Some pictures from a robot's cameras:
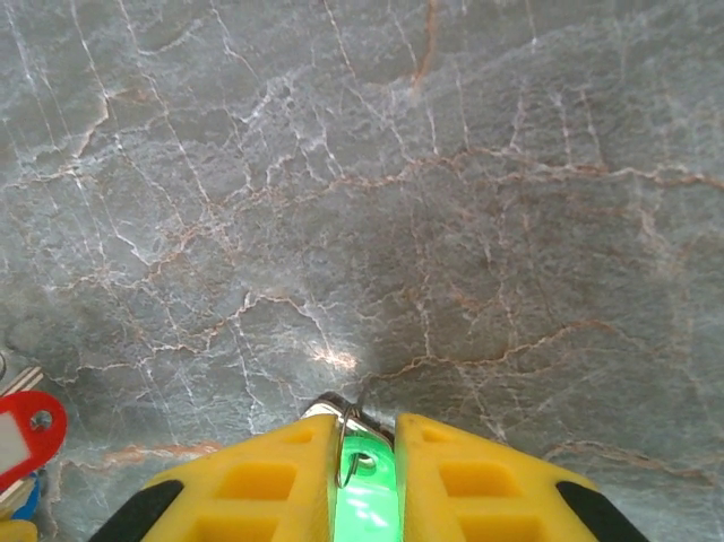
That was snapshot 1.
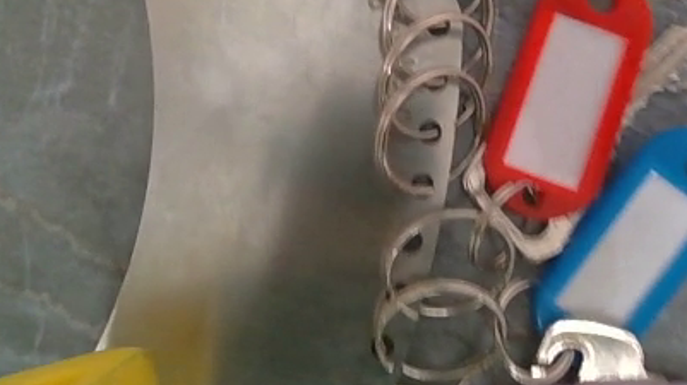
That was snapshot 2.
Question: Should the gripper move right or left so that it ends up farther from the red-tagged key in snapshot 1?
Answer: right

